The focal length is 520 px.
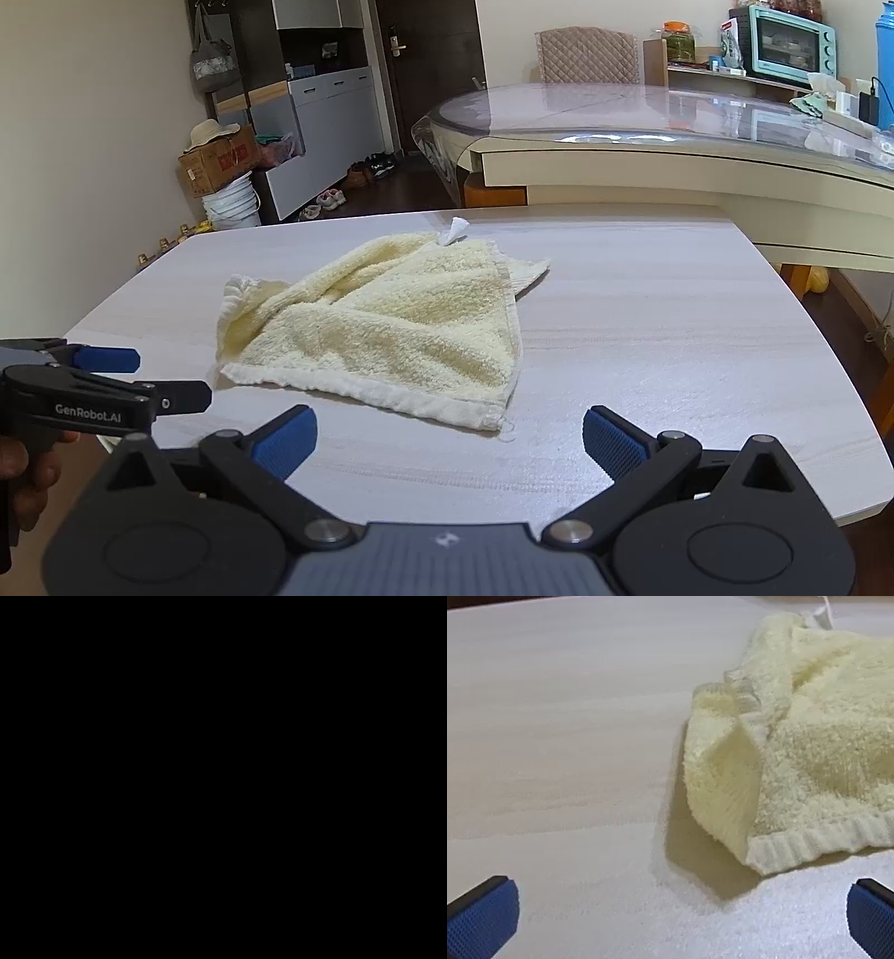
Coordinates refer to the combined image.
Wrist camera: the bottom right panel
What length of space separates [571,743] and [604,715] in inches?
1.14

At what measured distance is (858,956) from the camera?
166 millimetres

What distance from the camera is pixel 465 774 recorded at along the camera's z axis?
9.48 inches

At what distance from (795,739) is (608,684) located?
0.128 meters

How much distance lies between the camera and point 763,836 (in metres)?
0.204

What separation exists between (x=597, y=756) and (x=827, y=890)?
12.6 centimetres

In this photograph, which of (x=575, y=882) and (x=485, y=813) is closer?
(x=575, y=882)

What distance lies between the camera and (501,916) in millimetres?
137

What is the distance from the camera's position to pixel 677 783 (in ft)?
0.771

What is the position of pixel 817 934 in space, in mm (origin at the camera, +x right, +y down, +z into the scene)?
(52, 56, 174)

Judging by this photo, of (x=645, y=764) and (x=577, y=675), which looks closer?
(x=645, y=764)

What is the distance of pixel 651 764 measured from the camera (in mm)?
245

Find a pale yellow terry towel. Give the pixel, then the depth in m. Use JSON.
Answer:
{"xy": [874, 742], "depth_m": 0.221}

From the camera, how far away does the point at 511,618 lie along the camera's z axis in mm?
385

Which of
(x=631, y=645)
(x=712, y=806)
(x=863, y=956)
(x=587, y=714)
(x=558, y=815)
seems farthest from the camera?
(x=631, y=645)

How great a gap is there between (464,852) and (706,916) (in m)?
0.103

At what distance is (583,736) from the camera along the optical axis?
0.263 m

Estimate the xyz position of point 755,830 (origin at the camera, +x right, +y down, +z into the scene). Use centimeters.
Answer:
(3.4, 2.1, 20.5)
